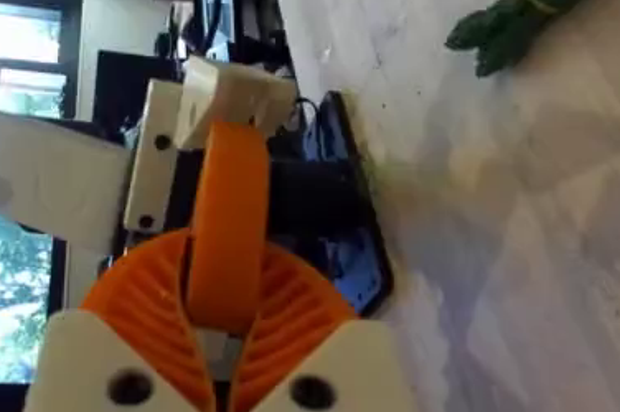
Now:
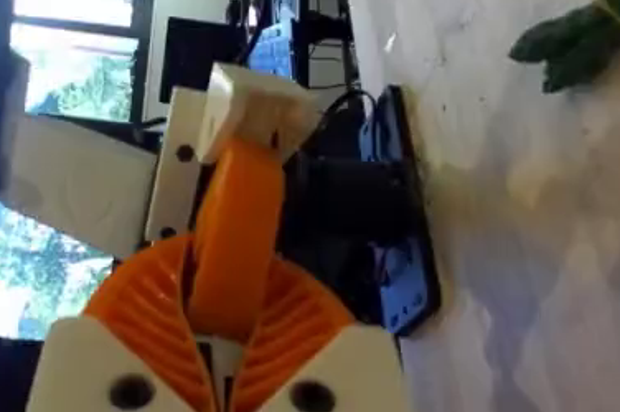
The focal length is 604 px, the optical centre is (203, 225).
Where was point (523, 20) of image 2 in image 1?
[453, 17]
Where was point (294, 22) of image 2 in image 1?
[230, 45]
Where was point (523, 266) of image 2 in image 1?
[469, 240]
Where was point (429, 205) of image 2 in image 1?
[374, 198]
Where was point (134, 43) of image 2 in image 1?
[62, 79]
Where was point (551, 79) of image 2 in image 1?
[483, 64]
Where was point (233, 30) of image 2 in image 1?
[163, 62]
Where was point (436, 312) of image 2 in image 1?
[390, 294]
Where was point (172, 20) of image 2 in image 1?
[102, 53]
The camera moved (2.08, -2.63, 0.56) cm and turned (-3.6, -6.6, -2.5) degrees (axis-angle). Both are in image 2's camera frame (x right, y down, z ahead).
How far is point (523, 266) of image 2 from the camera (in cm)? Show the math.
Match in image 1: (469, 240)
Lens distortion: small
Without the rotation = (469, 240) rotated by (3.6, 6.6, 2.5) degrees = (557, 216)
Disparity in y = 216 − 266 = -50 px
Pixels from centre = 216 − 225 = -9 px
Depth = (focal length × move down − pixels from centre × move ahead) ÷ disparity = (604 × (-2.63) − (-9) × 0.56) ÷ (-50) = (-1588.52 − (-5.04)) ÷ (-50) = -1583.48 ÷ (-50) = 31.7 cm
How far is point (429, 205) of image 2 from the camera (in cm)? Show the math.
Match in image 1: (374, 198)
Lens distortion: small
Without the rotation = (374, 198) rotated by (3.6, 6.6, 2.5) degrees = (455, 167)
Disparity in y = 167 − 205 = -38 px
Pixels from centre = 167 − 225 = -58 px
Depth = (focal length × move down − pixels from centre × move ahead) ÷ disparity = (604 × (-2.63) − (-58) × 0.56) ÷ (-38) = (-1588.52 − (-32.48)) ÷ (-38) = -1556.04 ÷ (-38) = 40.9 cm
